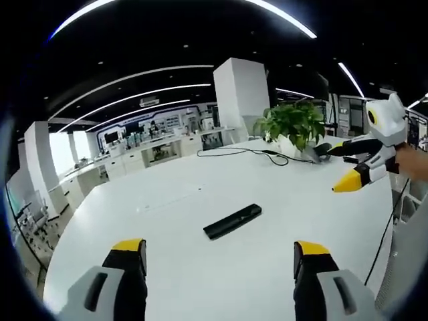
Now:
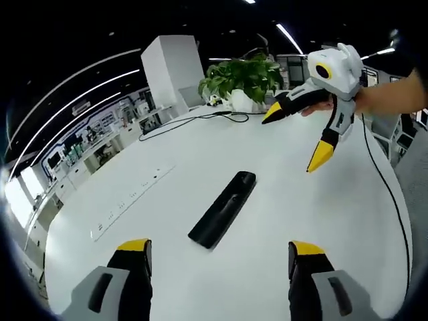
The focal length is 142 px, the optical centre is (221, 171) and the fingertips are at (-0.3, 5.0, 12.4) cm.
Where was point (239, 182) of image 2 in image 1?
[249, 210]
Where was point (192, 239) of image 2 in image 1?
[205, 232]
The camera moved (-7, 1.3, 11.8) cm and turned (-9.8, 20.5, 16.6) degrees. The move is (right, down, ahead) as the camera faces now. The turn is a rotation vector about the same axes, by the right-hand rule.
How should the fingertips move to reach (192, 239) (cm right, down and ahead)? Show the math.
Same point in image 1: (205, 232)
Lens distortion: too large to triangulate
Depth by eye ~ 17.2 cm
Right of the camera ~ -4.0 cm
Down from the camera ~ 9.1 cm
Offset = (right, down, depth) - fingertips = (-4.0, 9.1, 17.2) - (-0.3, 5.0, 12.4) = (-3.7, 4.1, 4.8) cm
Is that point where the fingertips would close? no
